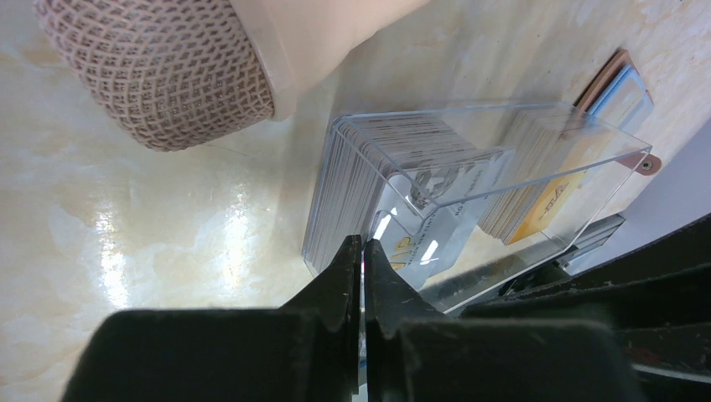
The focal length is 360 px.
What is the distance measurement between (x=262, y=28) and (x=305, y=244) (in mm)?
139

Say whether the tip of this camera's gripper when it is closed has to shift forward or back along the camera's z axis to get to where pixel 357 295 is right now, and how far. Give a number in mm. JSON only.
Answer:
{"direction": "back", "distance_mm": 60}

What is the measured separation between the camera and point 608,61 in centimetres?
25.4

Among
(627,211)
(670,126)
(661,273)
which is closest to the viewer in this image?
(661,273)

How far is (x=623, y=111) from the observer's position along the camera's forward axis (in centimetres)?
30.3

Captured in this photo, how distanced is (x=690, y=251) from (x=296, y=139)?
0.474 ft

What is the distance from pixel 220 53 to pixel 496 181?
0.142 meters

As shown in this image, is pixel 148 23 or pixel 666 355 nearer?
pixel 148 23

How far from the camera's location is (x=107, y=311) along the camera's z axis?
150 mm

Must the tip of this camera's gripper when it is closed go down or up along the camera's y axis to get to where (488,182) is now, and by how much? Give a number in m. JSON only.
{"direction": "up", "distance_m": 0.028}

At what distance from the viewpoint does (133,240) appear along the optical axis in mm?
135

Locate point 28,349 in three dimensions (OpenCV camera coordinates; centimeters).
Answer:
(-13.1, 5.9, 14.1)

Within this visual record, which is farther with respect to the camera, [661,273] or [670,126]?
[670,126]

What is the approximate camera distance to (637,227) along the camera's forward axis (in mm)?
708

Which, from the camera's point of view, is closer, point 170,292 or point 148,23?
point 148,23

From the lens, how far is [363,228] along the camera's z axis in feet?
0.487

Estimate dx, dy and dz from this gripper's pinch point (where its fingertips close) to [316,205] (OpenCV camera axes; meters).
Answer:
(-0.022, -0.017, 0.026)

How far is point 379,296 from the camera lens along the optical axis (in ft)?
0.281

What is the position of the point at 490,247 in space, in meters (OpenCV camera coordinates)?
(0.134, 0.048, 0.375)

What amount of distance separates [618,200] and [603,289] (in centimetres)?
57.0

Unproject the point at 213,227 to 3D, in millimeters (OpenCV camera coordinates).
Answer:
(-63, 11, 153)

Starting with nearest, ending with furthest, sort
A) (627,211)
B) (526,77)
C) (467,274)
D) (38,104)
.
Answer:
(38,104), (526,77), (467,274), (627,211)

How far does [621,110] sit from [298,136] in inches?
11.37

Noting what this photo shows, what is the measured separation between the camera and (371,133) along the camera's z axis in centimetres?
14.6

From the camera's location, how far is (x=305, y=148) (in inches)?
6.02

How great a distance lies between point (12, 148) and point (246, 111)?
7.2cm

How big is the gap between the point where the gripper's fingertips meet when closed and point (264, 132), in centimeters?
5.9
